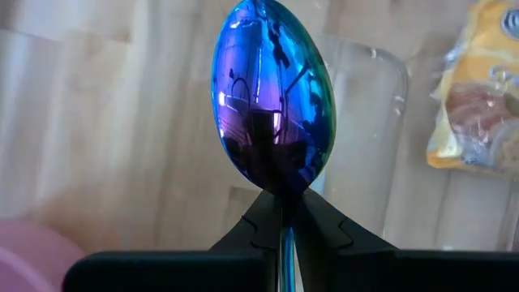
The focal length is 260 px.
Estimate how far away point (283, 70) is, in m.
0.082
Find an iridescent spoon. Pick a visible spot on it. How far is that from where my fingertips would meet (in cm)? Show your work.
Where the fingertips would meet: pixel (286, 194), depth: about 11.0 cm
Iridescent spoon: pixel (272, 92), depth: about 8.2 cm
Ahead = object depth - fingertip depth = 8.2 - 11.0 = -2.8 cm
Right of the fingertips: about -0.7 cm
Down from the fingertips: about -3.6 cm
Straight-line distance = sqrt(ahead^2 + right^2 + down^2) = sqrt((-2.8)^2 + (-0.7)^2 + (-3.6)^2) = 4.6 cm
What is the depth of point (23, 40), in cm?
17.6
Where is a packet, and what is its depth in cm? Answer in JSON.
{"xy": [474, 138], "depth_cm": 16.2}
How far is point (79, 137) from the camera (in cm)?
18.1
